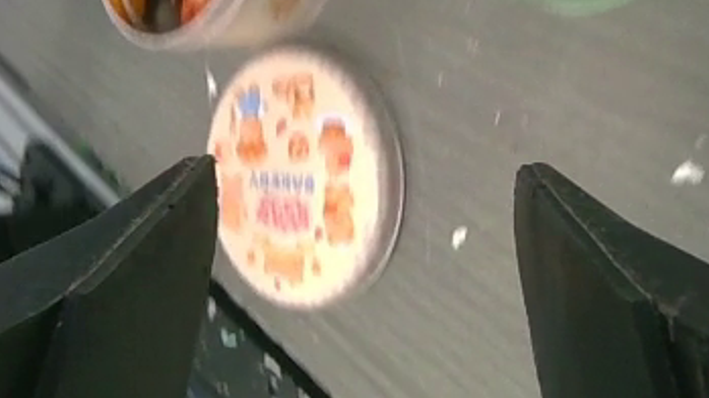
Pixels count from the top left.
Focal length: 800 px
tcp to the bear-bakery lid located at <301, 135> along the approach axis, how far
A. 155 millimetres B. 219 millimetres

A

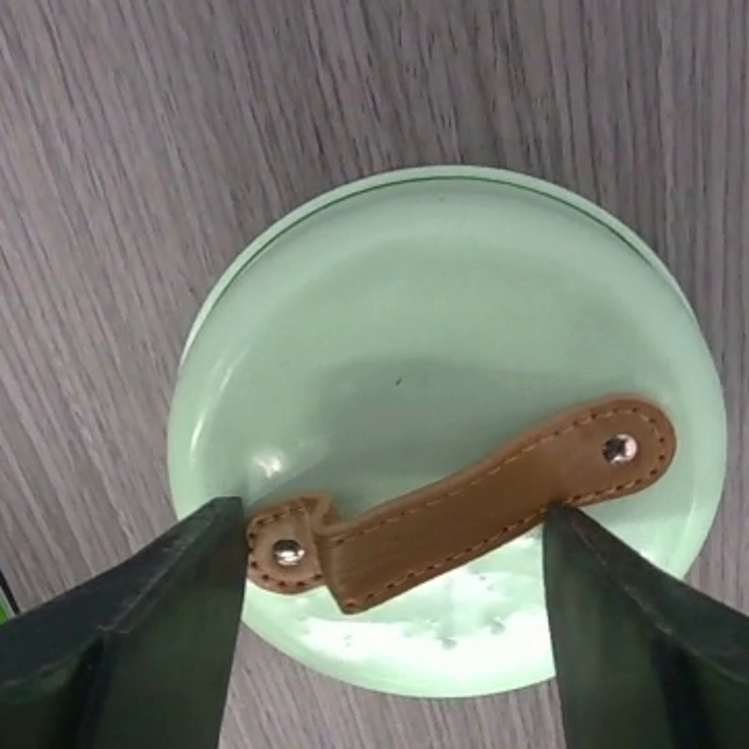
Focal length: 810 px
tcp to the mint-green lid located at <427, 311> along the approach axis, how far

13 millimetres

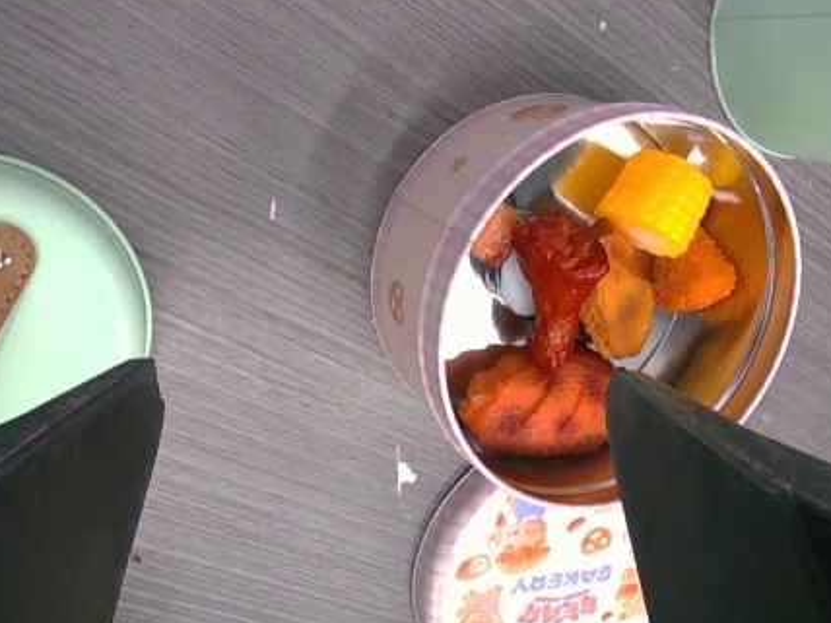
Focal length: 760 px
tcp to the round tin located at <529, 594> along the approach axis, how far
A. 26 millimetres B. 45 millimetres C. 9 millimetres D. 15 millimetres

A

